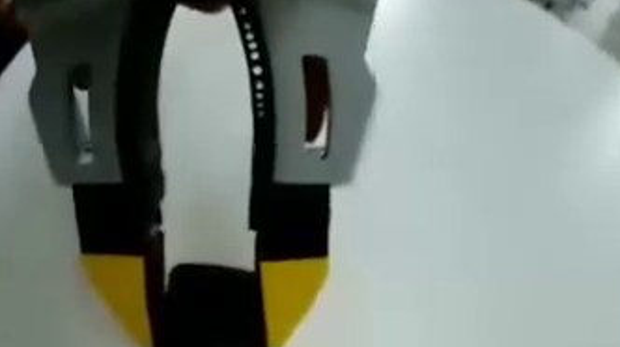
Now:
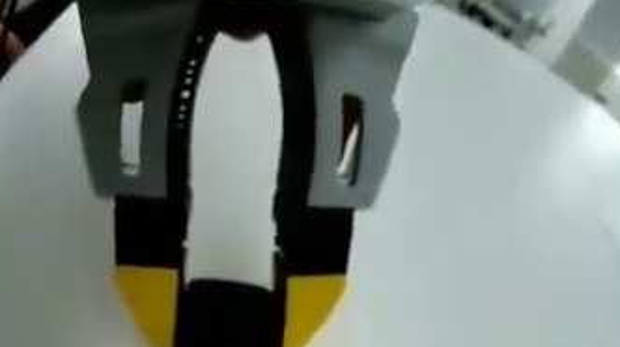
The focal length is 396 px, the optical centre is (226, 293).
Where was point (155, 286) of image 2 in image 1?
[123, 274]
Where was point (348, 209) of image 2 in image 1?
[323, 185]
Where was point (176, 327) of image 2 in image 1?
[151, 313]
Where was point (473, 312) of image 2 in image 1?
[495, 300]
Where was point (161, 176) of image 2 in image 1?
[114, 161]
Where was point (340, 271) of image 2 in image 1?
[321, 254]
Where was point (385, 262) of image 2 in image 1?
[397, 242]
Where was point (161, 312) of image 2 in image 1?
[133, 301]
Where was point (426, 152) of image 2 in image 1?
[452, 121]
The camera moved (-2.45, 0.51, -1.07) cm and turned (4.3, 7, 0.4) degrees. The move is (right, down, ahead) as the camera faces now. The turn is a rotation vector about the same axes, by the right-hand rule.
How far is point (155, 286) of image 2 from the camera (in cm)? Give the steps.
In image 1: (123, 274)
Lens distortion: small
Corrected for the turn = (123, 274) rotated by (-4.3, -7, -0.4) degrees = (69, 305)
Disparity in x = 69 - 155 = -86 px
Pixels from centre = 69 - 226 = -157 px
Depth = (focal length * move right - pixels from centre * move ahead) / disparity = (396 * (-2.45) - (-157) * (-1.07)) / (-86) = (-970.2 - 167.99) / (-86) = -1138.19 / (-86) = 13.2 cm
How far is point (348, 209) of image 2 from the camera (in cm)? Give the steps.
In image 1: (323, 185)
Lens distortion: small
Corrected for the turn = (323, 185) rotated by (-4.3, -7, -0.4) degrees = (271, 218)
Disparity in x = 271 - 348 = -77 px
Pixels from centre = 271 - 226 = 45 px
Depth = (focal length * move right - pixels from centre * move ahead) / disparity = (396 * (-2.45) - 45 * (-1.07)) / (-77) = (-970.2 - (-48.15)) / (-77) = -922.05 / (-77) = 12.0 cm
